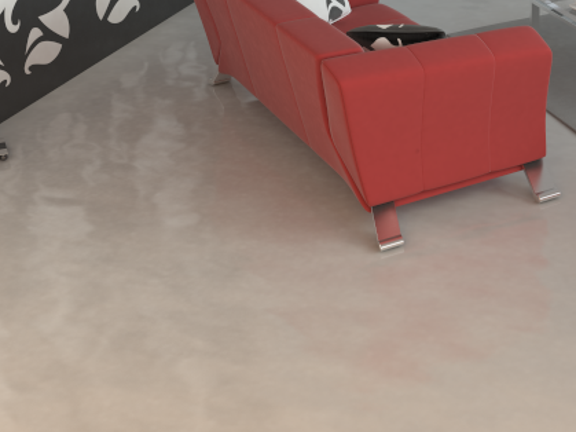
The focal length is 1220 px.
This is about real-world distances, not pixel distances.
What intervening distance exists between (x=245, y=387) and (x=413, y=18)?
336 centimetres

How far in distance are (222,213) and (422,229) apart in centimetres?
83

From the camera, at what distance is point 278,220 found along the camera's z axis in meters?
4.88

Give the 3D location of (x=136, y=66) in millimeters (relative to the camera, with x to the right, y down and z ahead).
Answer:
(-790, -785, 6443)

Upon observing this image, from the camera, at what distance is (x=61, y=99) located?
20.1ft

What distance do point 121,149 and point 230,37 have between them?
702mm

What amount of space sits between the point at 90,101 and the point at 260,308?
7.04ft

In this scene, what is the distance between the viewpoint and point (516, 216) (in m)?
4.75

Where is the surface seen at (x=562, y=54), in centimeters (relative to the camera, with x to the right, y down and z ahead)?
(141, -83, 613)

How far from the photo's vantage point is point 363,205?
467 cm

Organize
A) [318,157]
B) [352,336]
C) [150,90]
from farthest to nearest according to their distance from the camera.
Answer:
1. [150,90]
2. [318,157]
3. [352,336]

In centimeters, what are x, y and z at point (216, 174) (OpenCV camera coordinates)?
(-30, -18, 529)

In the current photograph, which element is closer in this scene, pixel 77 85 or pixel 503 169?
pixel 503 169

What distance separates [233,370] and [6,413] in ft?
2.34

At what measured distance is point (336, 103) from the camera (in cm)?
442

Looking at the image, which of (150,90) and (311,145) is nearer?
(311,145)

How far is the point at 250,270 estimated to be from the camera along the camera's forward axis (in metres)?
4.58

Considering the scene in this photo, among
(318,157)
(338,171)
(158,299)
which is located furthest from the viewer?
(318,157)

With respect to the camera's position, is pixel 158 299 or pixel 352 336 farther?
pixel 158 299

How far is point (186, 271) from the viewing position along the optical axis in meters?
4.61

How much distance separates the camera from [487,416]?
12.2 feet

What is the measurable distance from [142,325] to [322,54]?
3.78 feet

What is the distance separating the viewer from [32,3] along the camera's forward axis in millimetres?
5977
